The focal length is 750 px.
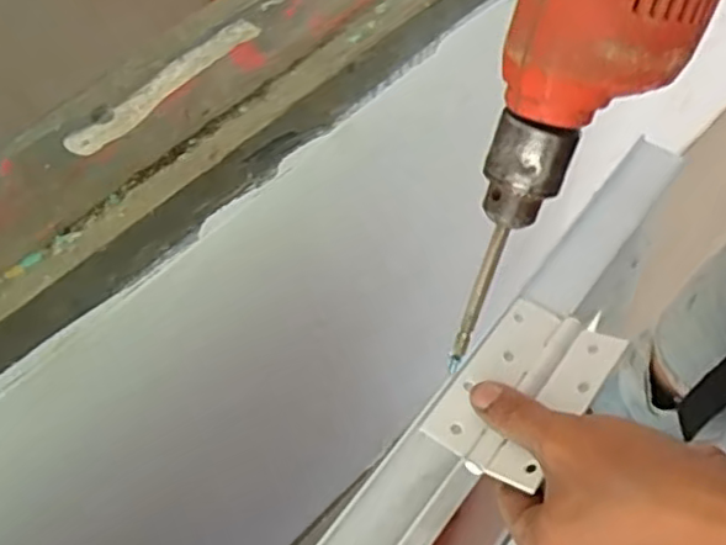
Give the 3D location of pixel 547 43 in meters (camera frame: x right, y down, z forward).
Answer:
(0.066, -0.081, 0.265)

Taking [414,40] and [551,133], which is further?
[414,40]

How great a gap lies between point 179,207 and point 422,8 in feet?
0.694

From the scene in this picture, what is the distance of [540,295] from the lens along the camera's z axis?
44.5 cm

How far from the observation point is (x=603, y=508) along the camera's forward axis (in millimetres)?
321

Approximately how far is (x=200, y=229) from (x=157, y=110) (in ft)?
0.252

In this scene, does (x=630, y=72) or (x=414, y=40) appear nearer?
(x=630, y=72)

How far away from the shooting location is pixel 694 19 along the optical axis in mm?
264

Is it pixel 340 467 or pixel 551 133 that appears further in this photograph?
pixel 340 467

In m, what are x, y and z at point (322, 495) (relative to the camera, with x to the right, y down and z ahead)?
(-0.062, 0.342, 1.150)

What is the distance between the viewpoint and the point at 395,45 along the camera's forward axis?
0.498 metres

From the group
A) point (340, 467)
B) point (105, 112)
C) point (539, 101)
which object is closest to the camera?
point (539, 101)

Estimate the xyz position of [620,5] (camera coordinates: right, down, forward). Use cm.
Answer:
(8.7, -9.1, 25.4)

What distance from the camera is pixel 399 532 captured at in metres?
0.381

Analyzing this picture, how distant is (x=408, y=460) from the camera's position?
400mm

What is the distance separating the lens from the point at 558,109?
10.99 inches

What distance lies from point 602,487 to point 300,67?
306 mm

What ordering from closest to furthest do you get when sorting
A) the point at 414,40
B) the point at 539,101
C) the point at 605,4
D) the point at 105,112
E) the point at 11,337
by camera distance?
the point at 605,4, the point at 539,101, the point at 11,337, the point at 105,112, the point at 414,40

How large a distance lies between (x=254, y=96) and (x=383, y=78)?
0.332 feet

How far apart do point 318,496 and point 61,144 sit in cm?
82.7

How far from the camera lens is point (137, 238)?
16.84 inches

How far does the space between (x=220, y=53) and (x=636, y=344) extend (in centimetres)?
52.6

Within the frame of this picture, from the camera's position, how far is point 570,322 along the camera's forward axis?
0.430 metres
